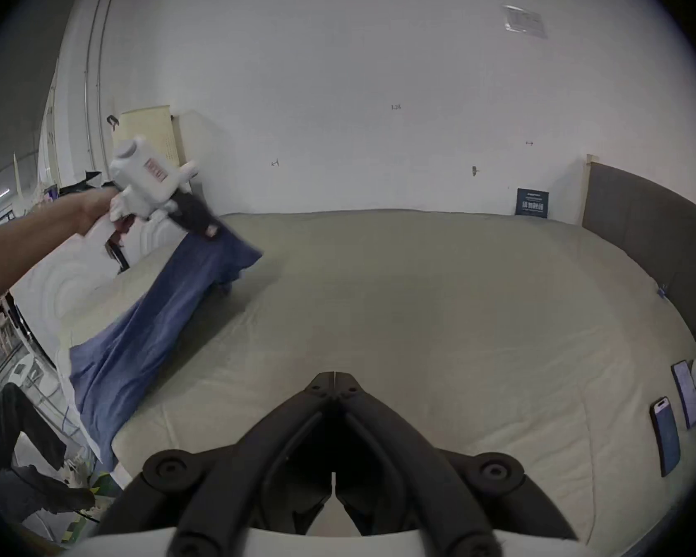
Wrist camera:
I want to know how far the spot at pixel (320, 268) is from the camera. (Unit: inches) 23.6in
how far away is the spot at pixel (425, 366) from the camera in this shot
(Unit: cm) 31.5cm
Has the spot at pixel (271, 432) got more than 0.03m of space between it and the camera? yes
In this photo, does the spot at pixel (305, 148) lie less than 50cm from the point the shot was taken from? no
